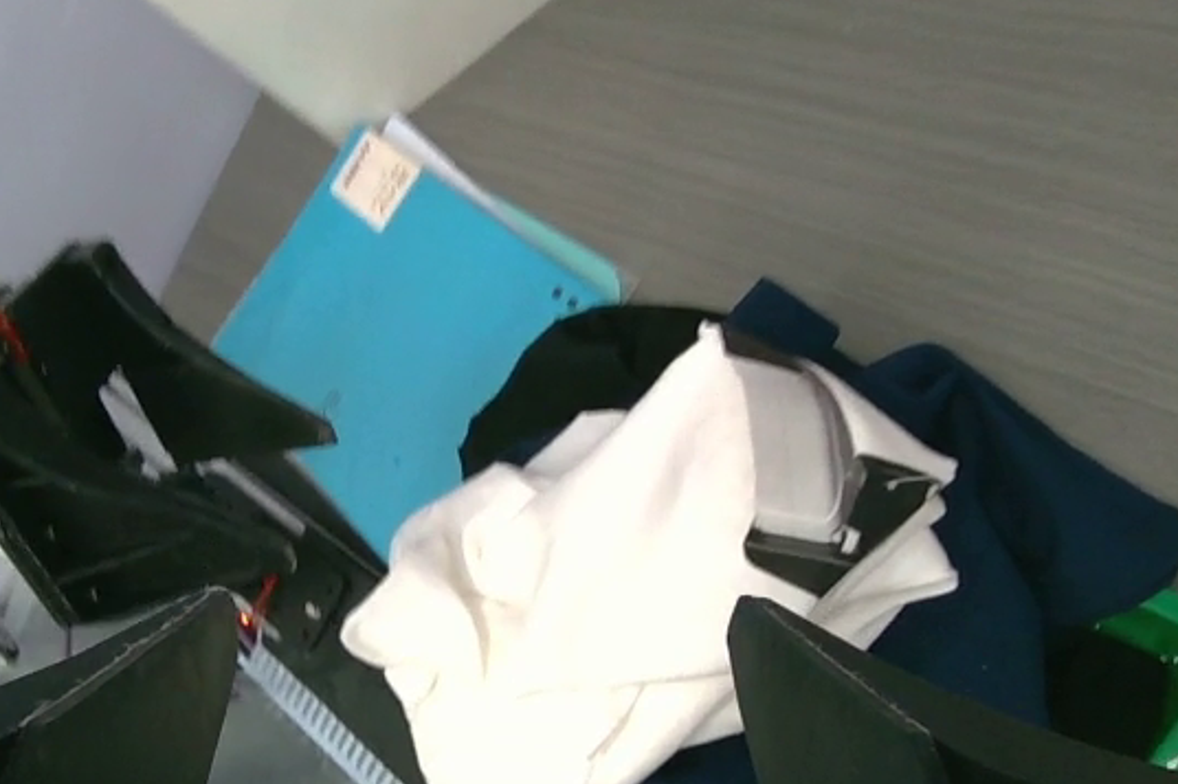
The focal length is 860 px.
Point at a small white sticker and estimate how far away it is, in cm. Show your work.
Location: (376, 174)
Endpoints: (353, 212), (396, 148)
Size in pixels = sqrt((396 - 353)**2 + (212 - 148)**2) = 77 px
Physical size ~ 6.0 cm
Distance from the camera = focal length * physical size / size in pixels = 860 * 6.0 / 77 = 67.0 cm
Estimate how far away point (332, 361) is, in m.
0.68
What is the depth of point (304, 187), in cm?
76.5
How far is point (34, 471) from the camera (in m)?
0.27
